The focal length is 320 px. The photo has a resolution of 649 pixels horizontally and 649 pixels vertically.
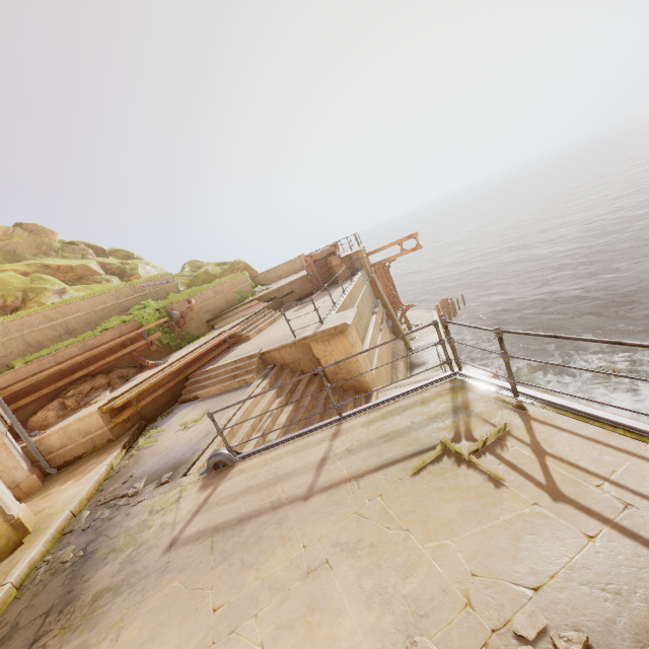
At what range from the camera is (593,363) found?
50.7 feet

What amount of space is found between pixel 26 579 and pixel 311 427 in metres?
4.77

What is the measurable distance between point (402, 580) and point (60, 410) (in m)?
11.3

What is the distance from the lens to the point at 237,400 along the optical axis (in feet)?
28.9

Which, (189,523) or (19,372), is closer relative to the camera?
(189,523)

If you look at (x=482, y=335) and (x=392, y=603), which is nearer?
(x=392, y=603)

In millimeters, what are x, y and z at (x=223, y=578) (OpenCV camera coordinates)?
(-1096, 2760, 3525)

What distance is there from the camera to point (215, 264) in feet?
78.3

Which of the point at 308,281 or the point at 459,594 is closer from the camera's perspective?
the point at 459,594

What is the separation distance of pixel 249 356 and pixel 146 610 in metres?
7.33

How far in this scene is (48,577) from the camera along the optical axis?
190 inches

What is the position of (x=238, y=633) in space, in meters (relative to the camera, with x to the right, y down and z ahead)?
(-0.77, 2.77, 2.91)

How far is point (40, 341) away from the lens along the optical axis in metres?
11.4

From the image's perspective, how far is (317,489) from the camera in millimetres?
4223

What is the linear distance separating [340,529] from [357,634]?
995 millimetres

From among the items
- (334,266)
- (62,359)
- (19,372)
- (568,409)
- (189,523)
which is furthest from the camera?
(334,266)

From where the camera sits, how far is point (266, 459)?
17.7ft

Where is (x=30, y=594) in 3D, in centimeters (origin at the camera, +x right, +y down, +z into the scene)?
(-418, 385, 462)

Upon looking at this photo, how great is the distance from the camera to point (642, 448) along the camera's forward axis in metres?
2.97

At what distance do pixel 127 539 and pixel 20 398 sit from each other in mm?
8090

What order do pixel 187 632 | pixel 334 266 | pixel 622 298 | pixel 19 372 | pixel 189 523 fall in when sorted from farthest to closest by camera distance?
pixel 622 298 → pixel 334 266 → pixel 19 372 → pixel 189 523 → pixel 187 632

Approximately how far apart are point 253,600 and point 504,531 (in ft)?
7.99

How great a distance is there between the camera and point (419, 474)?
148 inches
